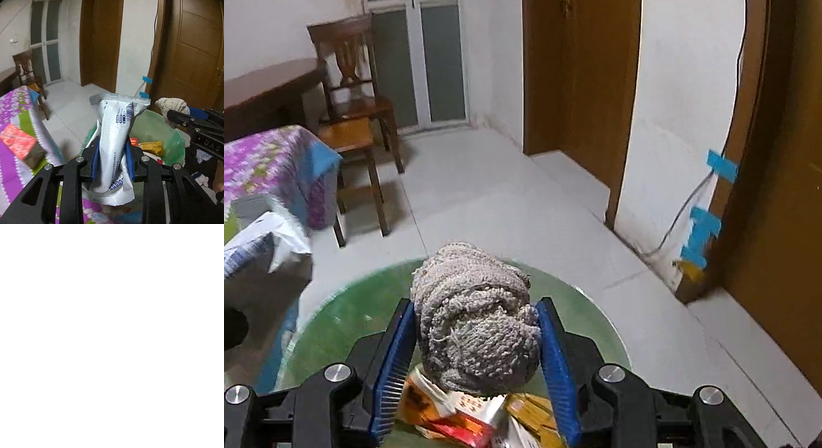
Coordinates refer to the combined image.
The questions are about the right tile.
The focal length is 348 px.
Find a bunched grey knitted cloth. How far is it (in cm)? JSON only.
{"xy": [476, 324], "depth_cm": 10.0}
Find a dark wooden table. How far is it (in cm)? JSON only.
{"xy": [227, 109], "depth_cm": 93.3}
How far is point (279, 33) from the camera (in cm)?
173.0
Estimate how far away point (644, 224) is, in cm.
124.5
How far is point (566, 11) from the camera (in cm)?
162.3
